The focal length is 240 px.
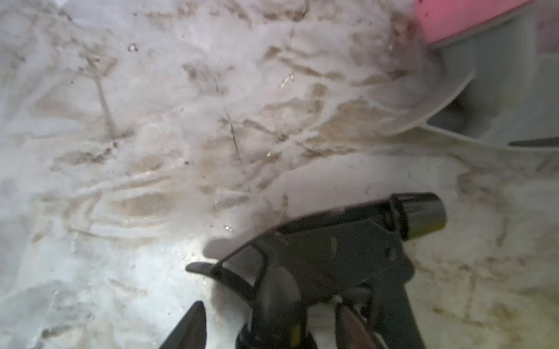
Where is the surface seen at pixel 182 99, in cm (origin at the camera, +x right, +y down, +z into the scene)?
(-4.0, -2.8, 9.7)

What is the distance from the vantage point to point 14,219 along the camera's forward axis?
10.5 cm

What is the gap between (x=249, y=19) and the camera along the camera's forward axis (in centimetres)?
9.4

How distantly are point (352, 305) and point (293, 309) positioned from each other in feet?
0.081

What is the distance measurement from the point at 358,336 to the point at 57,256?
0.129 metres

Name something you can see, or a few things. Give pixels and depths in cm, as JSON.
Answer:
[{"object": "pink-and-grey nozzle", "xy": [490, 74], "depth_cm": 7.4}, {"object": "all-black spray nozzle", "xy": [322, 252], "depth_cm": 8.3}]

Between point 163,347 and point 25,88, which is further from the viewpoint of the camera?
point 25,88

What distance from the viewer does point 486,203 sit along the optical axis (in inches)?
3.73

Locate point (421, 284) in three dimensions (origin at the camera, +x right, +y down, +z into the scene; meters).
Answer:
(0.056, 0.041, 0.098)

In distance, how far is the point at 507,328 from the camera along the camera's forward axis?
0.322 feet

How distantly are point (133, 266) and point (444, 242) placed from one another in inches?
5.10

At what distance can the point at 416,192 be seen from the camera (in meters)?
0.095

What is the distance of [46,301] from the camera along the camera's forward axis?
108 mm

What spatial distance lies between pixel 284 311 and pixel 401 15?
0.106 metres

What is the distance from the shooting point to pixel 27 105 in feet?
0.331

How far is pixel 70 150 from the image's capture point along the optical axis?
0.333 ft
